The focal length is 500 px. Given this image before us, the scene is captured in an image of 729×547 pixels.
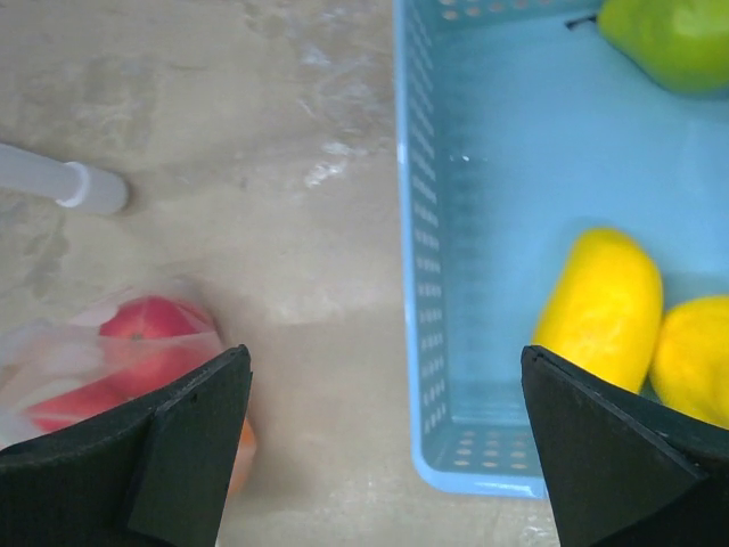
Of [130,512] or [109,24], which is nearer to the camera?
[130,512]

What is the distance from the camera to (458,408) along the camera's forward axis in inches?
12.73

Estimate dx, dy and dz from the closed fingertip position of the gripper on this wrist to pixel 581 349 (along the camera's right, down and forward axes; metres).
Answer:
(0.109, 0.012, 0.107)

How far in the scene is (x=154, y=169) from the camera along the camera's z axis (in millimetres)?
409

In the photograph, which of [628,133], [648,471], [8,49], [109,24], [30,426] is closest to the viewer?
[648,471]

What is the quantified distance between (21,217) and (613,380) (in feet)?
1.59

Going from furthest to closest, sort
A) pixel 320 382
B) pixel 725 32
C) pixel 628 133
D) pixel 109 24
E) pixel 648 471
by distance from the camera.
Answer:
pixel 109 24
pixel 320 382
pixel 628 133
pixel 725 32
pixel 648 471

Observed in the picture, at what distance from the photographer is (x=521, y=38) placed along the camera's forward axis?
1.070 ft

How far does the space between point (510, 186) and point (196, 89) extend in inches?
10.19

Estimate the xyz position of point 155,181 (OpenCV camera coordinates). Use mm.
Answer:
(-168, -74, 408)

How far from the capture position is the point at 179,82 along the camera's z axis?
40.7 centimetres

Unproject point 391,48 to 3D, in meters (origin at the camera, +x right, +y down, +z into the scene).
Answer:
(0.020, -0.161, 0.355)

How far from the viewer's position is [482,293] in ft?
1.06

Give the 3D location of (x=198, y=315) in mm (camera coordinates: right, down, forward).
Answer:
(-118, 30, 360)

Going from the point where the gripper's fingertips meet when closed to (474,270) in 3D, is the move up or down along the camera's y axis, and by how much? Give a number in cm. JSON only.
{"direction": "up", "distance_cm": 3.0}

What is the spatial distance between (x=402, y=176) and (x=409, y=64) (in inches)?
2.60

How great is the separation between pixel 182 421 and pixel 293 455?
278mm

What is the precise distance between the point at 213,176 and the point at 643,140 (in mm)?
306

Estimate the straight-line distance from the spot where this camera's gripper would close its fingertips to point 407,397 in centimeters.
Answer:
20.0

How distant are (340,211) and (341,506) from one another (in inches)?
8.25

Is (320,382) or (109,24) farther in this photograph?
(109,24)

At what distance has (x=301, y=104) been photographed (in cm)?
37.4

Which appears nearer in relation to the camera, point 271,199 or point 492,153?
point 492,153

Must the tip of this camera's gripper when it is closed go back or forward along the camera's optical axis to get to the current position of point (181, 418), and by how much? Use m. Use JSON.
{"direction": "back", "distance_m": 0.046}

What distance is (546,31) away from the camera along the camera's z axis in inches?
12.65

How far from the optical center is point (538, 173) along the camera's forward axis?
0.32 m

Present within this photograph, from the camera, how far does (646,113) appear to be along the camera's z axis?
30.0cm
